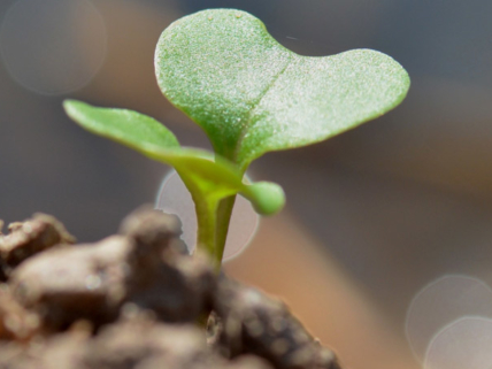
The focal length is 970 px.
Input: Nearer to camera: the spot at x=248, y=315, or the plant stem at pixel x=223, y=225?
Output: the spot at x=248, y=315
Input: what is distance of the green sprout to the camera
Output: approximately 0.063 meters
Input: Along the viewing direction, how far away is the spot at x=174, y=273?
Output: approximately 0.045 meters
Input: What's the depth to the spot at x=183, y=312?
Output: approximately 0.044 meters
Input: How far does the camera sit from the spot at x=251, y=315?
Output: approximately 0.046 meters
